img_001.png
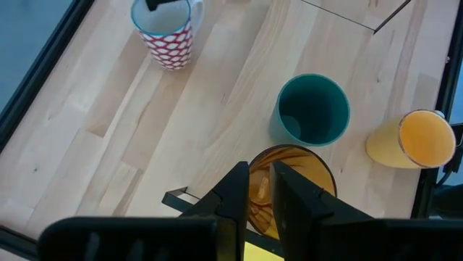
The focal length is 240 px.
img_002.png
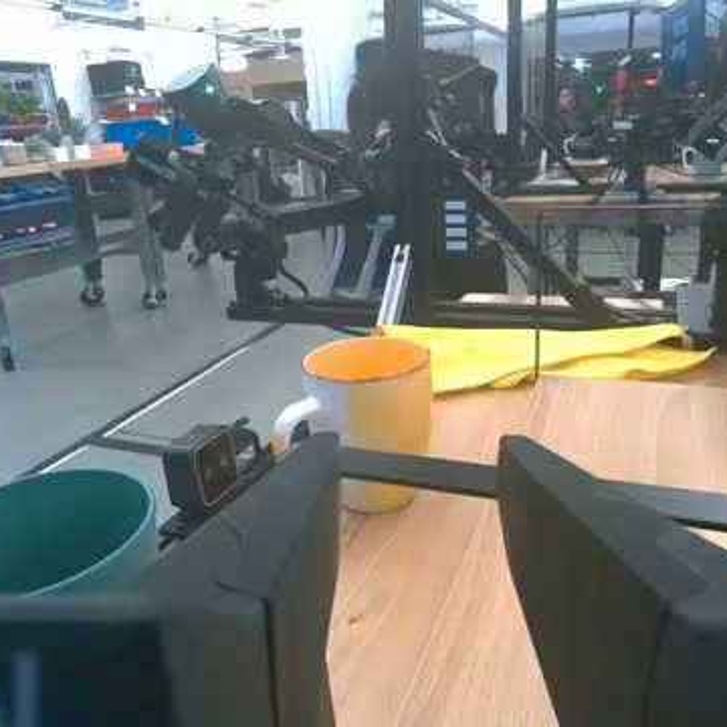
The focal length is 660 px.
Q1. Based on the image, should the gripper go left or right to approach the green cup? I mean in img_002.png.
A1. left

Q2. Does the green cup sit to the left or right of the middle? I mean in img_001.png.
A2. right

